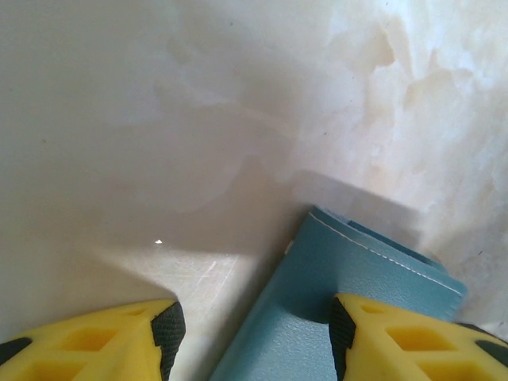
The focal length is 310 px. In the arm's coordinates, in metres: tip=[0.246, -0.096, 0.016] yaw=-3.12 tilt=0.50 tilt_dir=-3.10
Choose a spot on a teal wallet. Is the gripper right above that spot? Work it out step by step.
Teal wallet: at (336, 255)
Spot straight below the gripper: (240, 291)
Gap right in the image ≈ 0.024 m
Gap up in the image ≈ 0.014 m
Image right, in the arm's axes = (cos(yaw), sin(yaw)) = (cos(-3.12), sin(-3.12)) = (-1.000, -0.022)
Image up, in the arm's axes = (-sin(yaw), cos(yaw)) = (0.022, -1.000)
Move = gap right × image right + gap up × image up = 0.024 × (-1.000, -0.022) + 0.014 × (0.022, -1.000) = (-0.024, -0.015) m
Target = tip + move = (0.246, -0.096) + (-0.024, -0.015) = (0.222, -0.111) m
Distance to move = √((-0.024)² + (-0.015)²) = 0.028 m
Lined up (within 0.02 m)? 0.028 ≥ 0.02, so no
